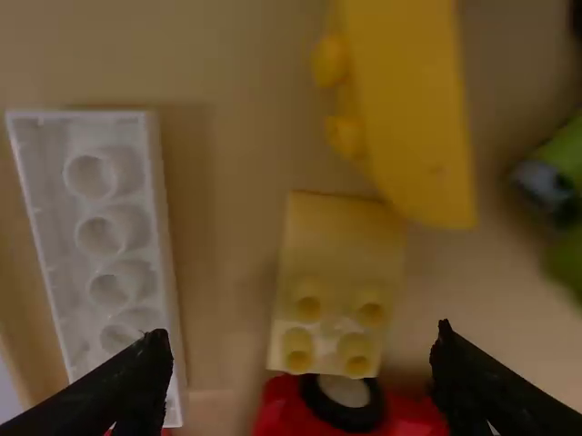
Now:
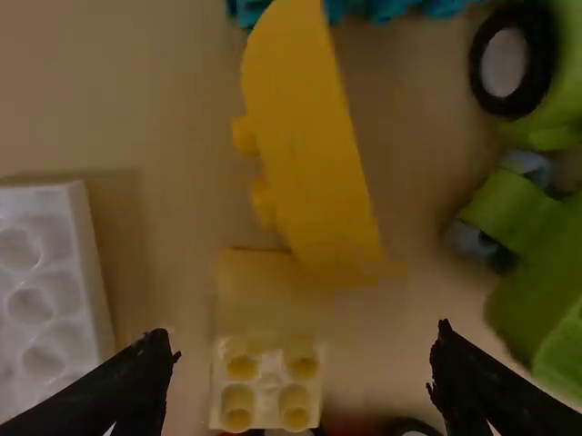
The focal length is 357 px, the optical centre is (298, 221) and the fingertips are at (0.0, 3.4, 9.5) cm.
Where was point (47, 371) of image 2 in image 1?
[111, 302]
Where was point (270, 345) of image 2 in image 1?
[336, 288]
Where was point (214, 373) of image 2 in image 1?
[275, 315]
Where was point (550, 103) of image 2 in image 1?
out of view
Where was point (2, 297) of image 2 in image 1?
[73, 224]
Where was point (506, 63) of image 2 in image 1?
out of view
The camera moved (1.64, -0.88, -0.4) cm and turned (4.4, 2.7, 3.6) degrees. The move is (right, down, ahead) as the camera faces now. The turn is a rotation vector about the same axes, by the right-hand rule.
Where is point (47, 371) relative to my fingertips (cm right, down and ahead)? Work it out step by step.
In image 1: (111, 302)
Lens distortion: small
Without the rotation = (111, 302) rotated by (-4.4, -2.7, -3.6) degrees = (91, 347)
Shift in x = 91 − 47 = 44 px
Pixels from centre = 91 − 298 = -207 px
Depth = (focal length × move right − pixels from centre × move ahead) ÷ shift = (357 × 1.64 − (-207) × (-0.4)) ÷ 44 = (585.48 − 82.8) ÷ 44 = 502.68 ÷ 44 = 11.4 cm
Right of the camera = (x − centre x) × depth ÷ focal length = (47 − 298) × 11.4 ÷ 357 = -8.0 cm
Down from the camera = (y − centre y) × depth ÷ focal length = (371 − 221) × 11.4 ÷ 357 = 4.8 cm
From the fingertips = (right, down, depth) − fingertips = (-8.0, 4.8, 11.4) − (0.0, 3.4, 9.5) = (-8.0, 1.4, 1.9) cm
If I closed now, would that point be between the fingertips? no
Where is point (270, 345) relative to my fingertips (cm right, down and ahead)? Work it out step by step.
In image 1: (336, 288)
Lens distortion: small
Without the rotation = (336, 288) rotated by (-4.4, -2.7, -3.6) degrees = (325, 314)
Shift in x = 325 − 270 = 55 px
Pixels from centre = 325 − 298 = 27 px
Depth = (focal length × move right − pixels from centre × move ahead) ÷ shift = (357 × 1.64 − 27 × (-0.4)) ÷ 55 = (585.48 − (-10.8)) ÷ 55 = 596.28 ÷ 55 = 10.8 cm
Right of the camera = (x − centre x) × depth ÷ focal length = (270 − 298) × 10.8 ÷ 357 = -0.8 cm
Down from the camera = (y − centre y) × depth ÷ focal length = (345 − 221) × 10.8 ÷ 357 = 3.8 cm
From the fingertips = (right, down, depth) − fingertips = (-0.8, 3.8, 10.8) − (0.0, 3.4, 9.5) = (-0.8, 0.4, 1.3) cm
If I closed now, would that point be between the fingertips? maybe
